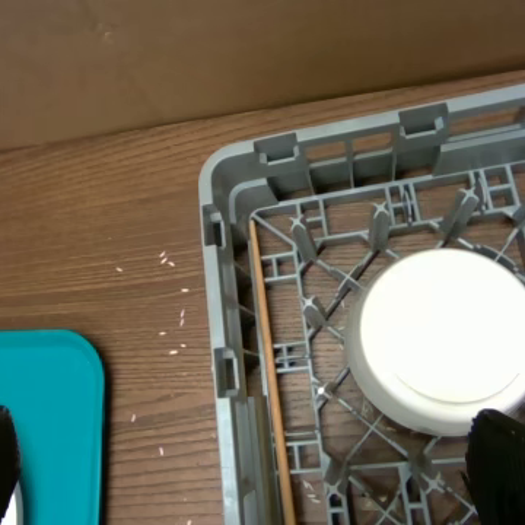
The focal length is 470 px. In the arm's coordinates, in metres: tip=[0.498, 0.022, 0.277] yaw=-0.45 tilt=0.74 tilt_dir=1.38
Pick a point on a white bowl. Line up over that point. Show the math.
White bowl: at (444, 330)
Spot straight below the gripper: (325, 407)
Error right in the picture: about 0.073 m
Error up in the picture: about 0.043 m
Picture right, in the arm's axes = (cos(yaw), sin(yaw)) = (cos(-0.45), sin(-0.45)) = (0.900, -0.435)
Picture up, in the arm's axes = (-sin(yaw), cos(yaw)) = (0.435, 0.900)
Move = error right * picture right + error up * picture up = 0.073 * (0.900, -0.435) + 0.043 * (0.435, 0.900) = (0.084, 0.007) m
Goal = tip + move = (0.498, 0.022) + (0.084, 0.007) = (0.582, 0.029) m
Distance to move = sqrt(0.084^2 + 0.007^2) = 0.084 m
Already lined up (within 0.02 m)? 0.084 >= 0.02, so no
